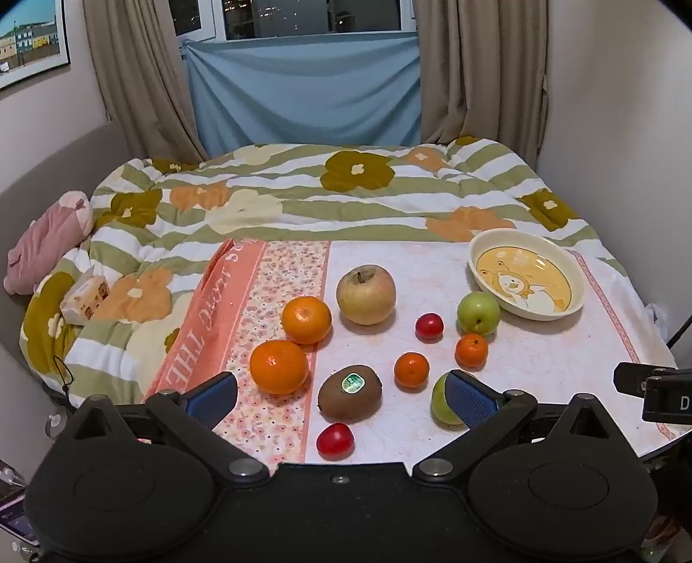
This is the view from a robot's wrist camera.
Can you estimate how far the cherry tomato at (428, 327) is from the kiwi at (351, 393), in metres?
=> 0.129 m
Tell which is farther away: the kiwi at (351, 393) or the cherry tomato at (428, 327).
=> the cherry tomato
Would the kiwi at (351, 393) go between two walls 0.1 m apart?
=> yes
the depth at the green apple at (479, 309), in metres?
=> 0.352 m
